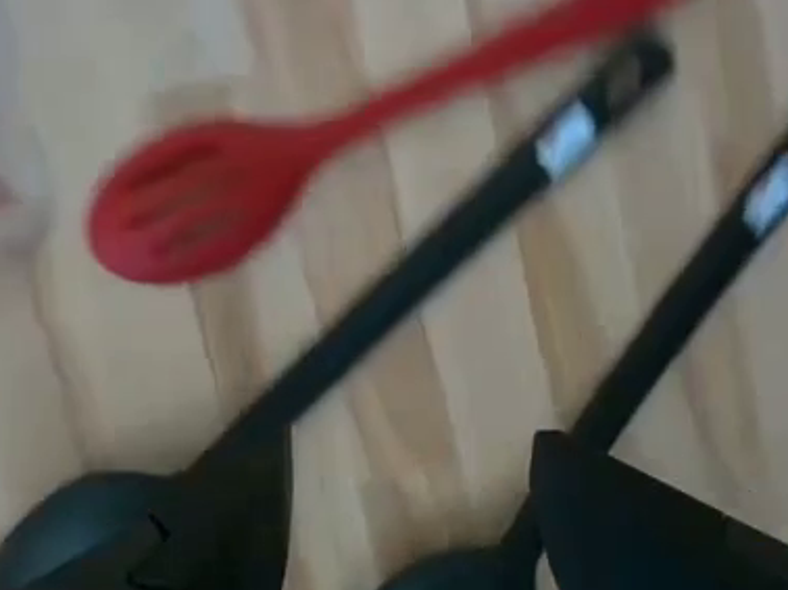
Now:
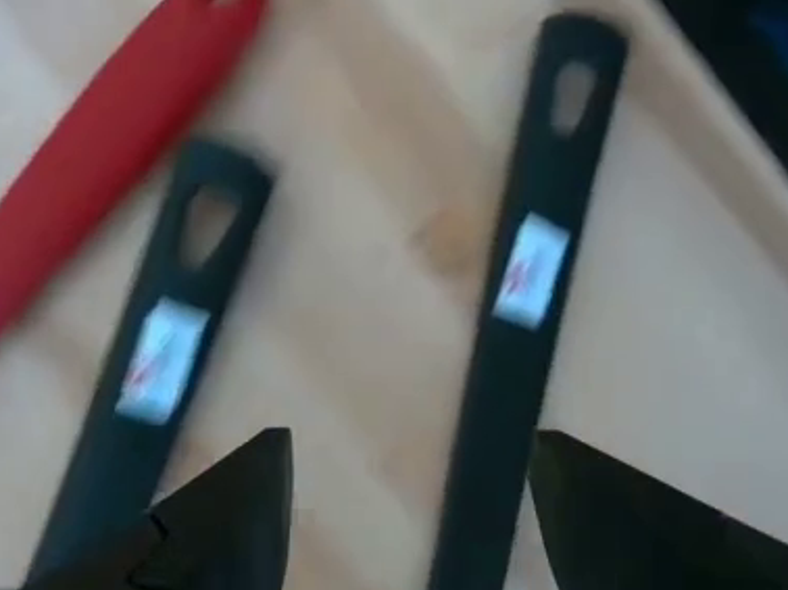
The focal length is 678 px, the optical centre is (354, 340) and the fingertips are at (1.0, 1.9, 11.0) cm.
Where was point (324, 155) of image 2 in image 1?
[688, 77]
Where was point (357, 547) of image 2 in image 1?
[601, 299]
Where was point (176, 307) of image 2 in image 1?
[584, 110]
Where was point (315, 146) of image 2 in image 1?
[686, 68]
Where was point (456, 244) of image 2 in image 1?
[733, 161]
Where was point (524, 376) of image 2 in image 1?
[728, 259]
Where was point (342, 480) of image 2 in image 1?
[611, 258]
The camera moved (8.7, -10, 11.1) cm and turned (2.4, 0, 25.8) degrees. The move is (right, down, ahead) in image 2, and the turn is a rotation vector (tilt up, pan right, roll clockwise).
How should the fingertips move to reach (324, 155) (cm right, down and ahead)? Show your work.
Same point in image 1: (688, 77)
Lens distortion: small
With the camera's turn undone = (688, 77) rotated by (-2.4, 0, -25.8) degrees = (543, -8)
Shift in x = 543 − 324 = 219 px
Pixels from centre = 543 − 354 = 189 px
Depth = (focal length × move right − pixels from centre × move ahead) / shift = (678 × 8.7 − 189 × 11.1) / 219 = (5898.6 − 2097.9) / 219 = 3800.7 / 219 = 17.4 cm
Right of the camera = (x − centre x) × depth / focal length = (324 − 354) × 17.4 / 678 = -0.8 cm
Down from the camera = (y − centre y) × depth / focal length = (155 − 340) × 17.4 / 678 = -4.7 cm
From the fingertips = (right, down, depth) − fingertips = (-0.8, -4.7, 17.4) − (1.0, 1.9, 11.0) = (-1.8, -6.6, 6.4) cm
Between the fingers? no
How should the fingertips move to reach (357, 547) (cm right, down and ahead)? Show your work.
Same point in image 1: (601, 299)
Lens distortion: small
With the camera's turn undone = (601, 299) rotated by (-2.4, 0, -25.8) degrees = (564, 224)
Shift in y = 224 − 547 = -323 px
Pixels from centre = 224 − 340 = -116 px
Depth = (focal length × move down − pixels from centre × move ahead) / shift = (678 × (-10) − (-116) × 11.1) / (-323) = (-6780 − (-1287.6)) / (-323) = -5492.4 / (-323) = 17.0 cm
Right of the camera = (x − centre x) × depth / focal length = (357 − 354) × 17.0 / 678 = 0.1 cm
Down from the camera = (y − centre y) × depth / focal length = (547 − 340) × 17.0 / 678 = 5.2 cm
From the fingertips = (right, down, depth) − fingertips = (0.1, 5.2, 17.0) − (1.0, 1.9, 11.0) = (-0.9, 3.3, 6.0) cm
Between the fingers? no
